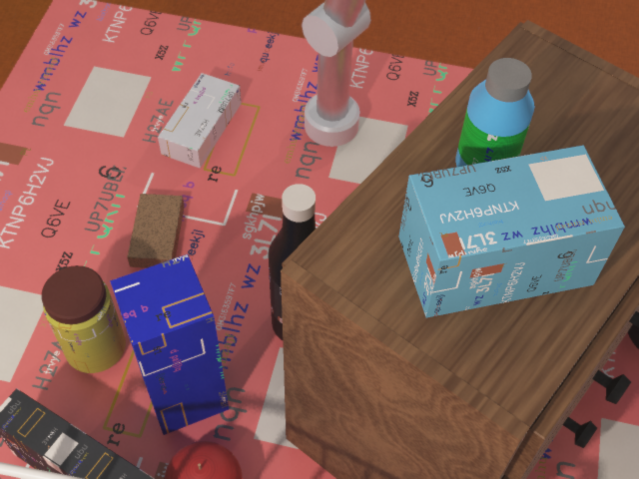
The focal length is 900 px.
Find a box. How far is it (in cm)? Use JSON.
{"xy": [156, 230], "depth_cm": 102.8}
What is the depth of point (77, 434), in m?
0.82
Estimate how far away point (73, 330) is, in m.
0.87
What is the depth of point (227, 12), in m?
2.43
